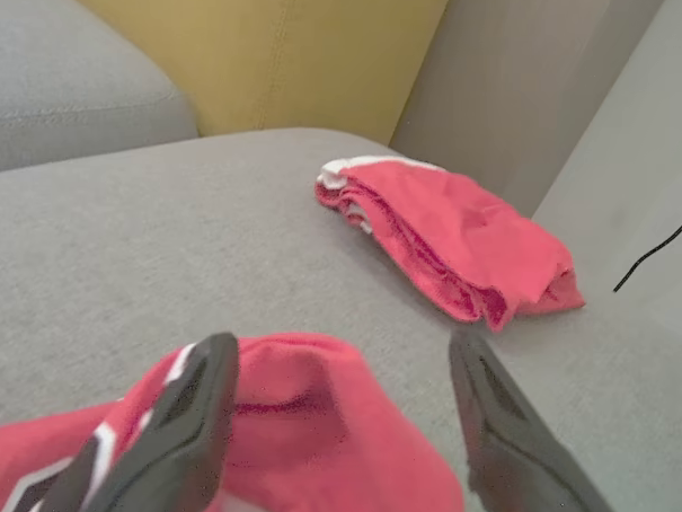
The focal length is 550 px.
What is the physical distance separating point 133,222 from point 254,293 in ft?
0.27

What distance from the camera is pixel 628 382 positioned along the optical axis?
365 millimetres

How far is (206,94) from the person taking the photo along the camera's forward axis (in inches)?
23.73

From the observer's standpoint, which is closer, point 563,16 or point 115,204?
point 115,204

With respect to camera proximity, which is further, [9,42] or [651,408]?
[9,42]

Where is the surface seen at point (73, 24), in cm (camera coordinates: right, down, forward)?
(-28.6, -24.7, 60.7)

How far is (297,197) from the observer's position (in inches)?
15.62

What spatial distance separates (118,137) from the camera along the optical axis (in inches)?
21.70

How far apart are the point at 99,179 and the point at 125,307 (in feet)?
0.40

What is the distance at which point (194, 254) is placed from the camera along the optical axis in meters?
0.31

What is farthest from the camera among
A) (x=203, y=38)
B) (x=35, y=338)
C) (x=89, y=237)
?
(x=203, y=38)

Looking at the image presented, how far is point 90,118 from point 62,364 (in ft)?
1.21

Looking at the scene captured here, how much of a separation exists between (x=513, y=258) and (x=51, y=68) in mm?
443

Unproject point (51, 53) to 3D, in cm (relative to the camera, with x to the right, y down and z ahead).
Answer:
(-27.2, -19.0, 53.1)

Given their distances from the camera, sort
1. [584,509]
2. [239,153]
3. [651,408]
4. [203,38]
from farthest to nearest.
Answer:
[203,38], [239,153], [651,408], [584,509]

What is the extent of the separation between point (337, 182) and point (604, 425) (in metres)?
0.22

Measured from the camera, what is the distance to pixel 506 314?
299 mm

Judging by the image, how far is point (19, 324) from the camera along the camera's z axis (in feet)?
0.75

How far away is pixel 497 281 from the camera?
31.1 centimetres

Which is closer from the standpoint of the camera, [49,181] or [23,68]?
[49,181]

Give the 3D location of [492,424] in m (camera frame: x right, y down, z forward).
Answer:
(0.023, 0.025, 0.081)

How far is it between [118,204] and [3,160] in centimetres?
21.1

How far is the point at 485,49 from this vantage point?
731mm
